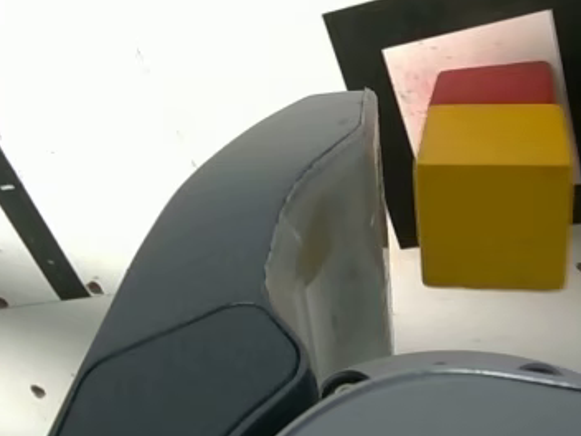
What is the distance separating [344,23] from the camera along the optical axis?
0.231 m

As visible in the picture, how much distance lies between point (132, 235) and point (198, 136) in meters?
0.070

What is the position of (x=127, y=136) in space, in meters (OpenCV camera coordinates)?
(-0.070, -0.036, 0.288)

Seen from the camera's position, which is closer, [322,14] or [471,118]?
[471,118]

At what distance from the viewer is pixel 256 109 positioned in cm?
26.2

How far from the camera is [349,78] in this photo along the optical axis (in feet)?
0.793

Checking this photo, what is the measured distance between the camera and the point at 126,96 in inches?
10.90

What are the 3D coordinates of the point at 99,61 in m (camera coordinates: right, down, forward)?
(-0.078, -0.065, 0.271)

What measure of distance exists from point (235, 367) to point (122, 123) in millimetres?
230

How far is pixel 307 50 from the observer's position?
0.790 ft

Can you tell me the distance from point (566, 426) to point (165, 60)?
0.234m

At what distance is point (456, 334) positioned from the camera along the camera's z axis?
0.970 feet

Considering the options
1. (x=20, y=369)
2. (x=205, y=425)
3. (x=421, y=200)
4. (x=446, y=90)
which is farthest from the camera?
(x=20, y=369)

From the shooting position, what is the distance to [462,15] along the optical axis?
216 mm

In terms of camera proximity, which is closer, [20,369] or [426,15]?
[426,15]

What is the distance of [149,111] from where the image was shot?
277mm

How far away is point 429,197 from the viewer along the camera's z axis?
170mm

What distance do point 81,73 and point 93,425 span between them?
0.232m

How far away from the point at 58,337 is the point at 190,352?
329 millimetres

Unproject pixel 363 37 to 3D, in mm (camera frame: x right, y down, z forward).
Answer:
(27, -66, 231)

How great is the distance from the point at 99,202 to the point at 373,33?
0.515 feet

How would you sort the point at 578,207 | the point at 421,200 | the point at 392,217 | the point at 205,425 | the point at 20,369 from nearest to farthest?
the point at 205,425
the point at 421,200
the point at 578,207
the point at 392,217
the point at 20,369

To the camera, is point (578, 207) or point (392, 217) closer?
point (578, 207)
